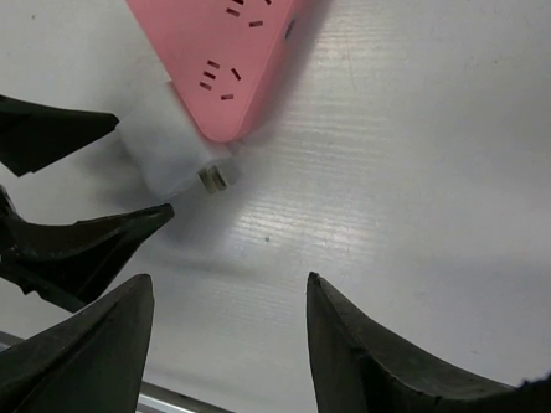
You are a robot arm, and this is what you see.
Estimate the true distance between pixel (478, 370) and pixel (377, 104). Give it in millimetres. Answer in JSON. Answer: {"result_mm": 161}
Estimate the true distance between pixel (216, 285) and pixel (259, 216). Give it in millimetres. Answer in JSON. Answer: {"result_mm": 63}
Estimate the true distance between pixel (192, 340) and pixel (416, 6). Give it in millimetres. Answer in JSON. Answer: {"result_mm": 263}
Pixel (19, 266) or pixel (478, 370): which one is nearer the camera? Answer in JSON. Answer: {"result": "pixel (19, 266)"}
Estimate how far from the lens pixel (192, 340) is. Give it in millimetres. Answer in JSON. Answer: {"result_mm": 359}
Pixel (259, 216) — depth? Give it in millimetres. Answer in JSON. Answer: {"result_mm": 318}
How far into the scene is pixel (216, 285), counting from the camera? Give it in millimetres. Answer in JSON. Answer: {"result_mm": 341}
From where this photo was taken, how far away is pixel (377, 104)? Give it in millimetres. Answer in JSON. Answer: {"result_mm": 276}
